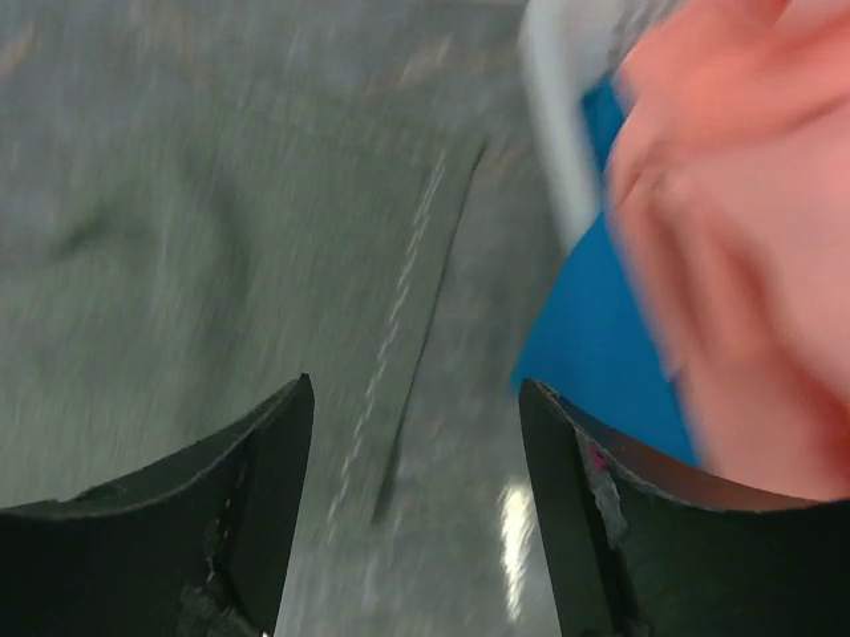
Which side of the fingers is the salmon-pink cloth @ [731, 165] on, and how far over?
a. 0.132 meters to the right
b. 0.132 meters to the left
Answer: a.
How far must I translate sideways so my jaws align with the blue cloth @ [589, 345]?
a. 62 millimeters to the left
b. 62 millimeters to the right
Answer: b.
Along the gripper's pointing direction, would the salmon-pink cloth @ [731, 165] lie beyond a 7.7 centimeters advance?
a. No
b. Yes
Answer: b.
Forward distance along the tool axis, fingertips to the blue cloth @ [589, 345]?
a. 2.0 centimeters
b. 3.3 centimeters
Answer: b.
